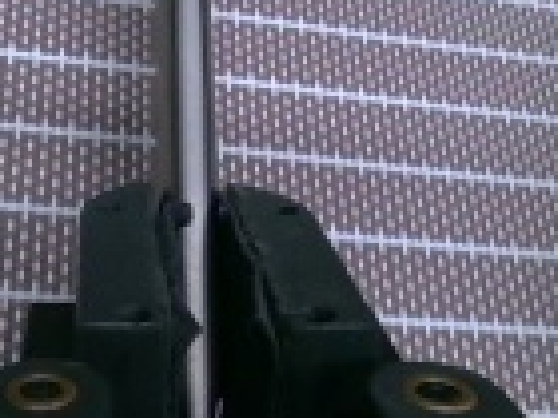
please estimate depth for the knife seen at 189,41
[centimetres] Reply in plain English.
Roughly 10.7 cm.

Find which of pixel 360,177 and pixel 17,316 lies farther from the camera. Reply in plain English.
That's pixel 360,177.

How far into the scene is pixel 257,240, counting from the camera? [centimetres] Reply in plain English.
The depth is 9.1 cm.

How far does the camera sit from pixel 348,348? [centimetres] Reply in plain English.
7.8 cm.

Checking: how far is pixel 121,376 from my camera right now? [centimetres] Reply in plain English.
About 7.5 cm.

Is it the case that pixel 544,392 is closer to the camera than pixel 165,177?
no

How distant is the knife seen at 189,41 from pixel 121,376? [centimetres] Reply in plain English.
Approximately 4.8 cm.

